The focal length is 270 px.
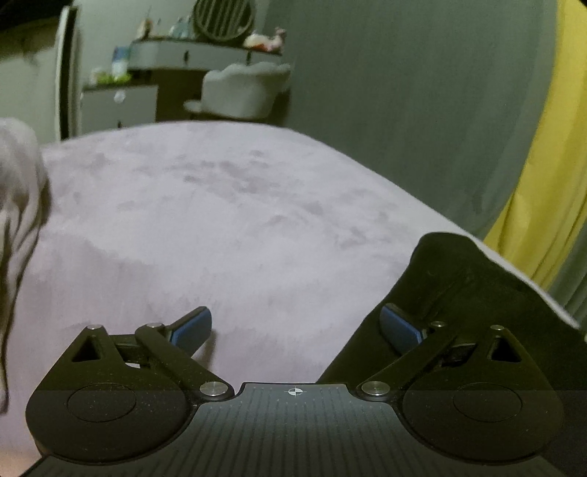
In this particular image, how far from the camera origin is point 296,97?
1.42 metres

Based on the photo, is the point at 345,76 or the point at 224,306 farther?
the point at 345,76

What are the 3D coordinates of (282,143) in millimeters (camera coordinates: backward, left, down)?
(-524, 27, -202)

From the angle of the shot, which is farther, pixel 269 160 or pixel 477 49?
pixel 477 49

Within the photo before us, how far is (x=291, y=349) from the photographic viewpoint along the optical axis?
160mm

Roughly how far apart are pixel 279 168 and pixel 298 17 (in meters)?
1.49

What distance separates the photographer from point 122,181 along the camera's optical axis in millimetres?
275

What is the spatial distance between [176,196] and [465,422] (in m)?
0.30

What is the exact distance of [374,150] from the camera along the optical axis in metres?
1.17

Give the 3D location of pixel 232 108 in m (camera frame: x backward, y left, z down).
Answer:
(-1.234, 0.323, -0.690)

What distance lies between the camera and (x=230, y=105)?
48.10 inches

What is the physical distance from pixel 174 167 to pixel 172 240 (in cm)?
17.3

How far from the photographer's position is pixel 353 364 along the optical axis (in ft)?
0.45

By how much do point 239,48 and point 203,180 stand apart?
1398 millimetres

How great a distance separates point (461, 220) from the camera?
0.93m

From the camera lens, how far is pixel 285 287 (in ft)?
0.68

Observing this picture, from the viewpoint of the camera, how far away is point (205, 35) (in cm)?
125.6

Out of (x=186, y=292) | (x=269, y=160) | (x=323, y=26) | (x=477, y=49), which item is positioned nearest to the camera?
(x=186, y=292)

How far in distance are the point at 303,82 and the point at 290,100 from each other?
14.9cm

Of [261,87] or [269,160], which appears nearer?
[269,160]

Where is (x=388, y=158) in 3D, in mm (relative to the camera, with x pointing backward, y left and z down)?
(-1121, -416, -378)

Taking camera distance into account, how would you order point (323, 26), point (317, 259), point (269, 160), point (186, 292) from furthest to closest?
point (323, 26), point (269, 160), point (317, 259), point (186, 292)

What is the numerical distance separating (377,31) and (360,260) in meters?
1.26
